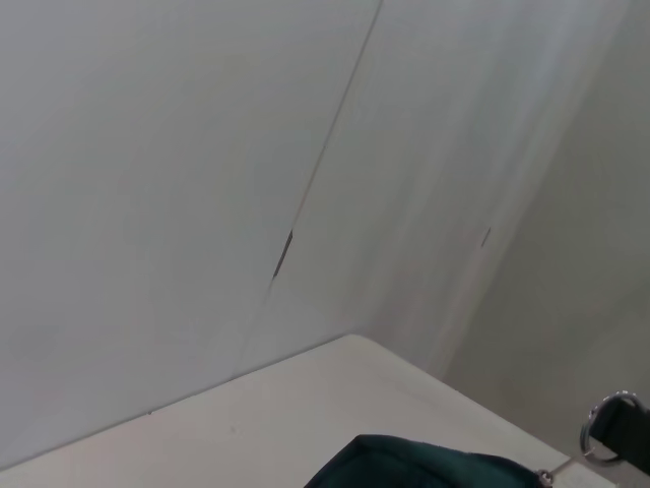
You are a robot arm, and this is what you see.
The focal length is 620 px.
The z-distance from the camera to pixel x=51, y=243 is 12.0 in.
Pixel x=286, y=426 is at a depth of 21.3 in.
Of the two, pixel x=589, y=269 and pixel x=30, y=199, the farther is pixel x=589, y=269.
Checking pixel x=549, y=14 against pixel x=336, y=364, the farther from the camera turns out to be pixel x=549, y=14.
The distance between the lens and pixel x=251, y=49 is 14.1 in.
